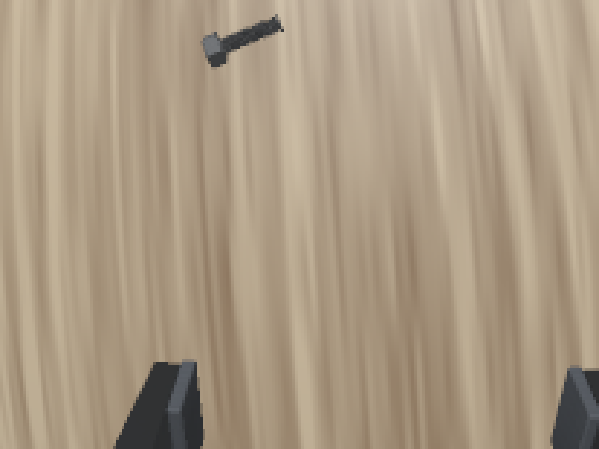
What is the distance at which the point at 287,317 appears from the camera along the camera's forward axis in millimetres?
178

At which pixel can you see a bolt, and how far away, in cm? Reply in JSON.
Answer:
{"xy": [238, 42], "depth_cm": 17.6}

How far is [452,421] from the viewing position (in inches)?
6.77

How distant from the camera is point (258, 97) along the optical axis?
181mm

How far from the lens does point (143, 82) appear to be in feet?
0.605

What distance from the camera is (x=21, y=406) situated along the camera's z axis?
18.6cm

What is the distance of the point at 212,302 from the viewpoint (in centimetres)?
18.0
